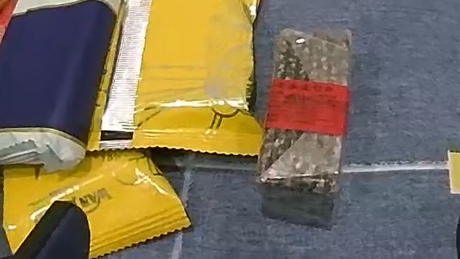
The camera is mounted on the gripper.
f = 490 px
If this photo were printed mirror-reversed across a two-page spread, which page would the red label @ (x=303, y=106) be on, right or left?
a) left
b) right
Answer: a) left
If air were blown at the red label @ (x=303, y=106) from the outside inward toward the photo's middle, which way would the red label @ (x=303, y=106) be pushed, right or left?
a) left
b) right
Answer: a) left
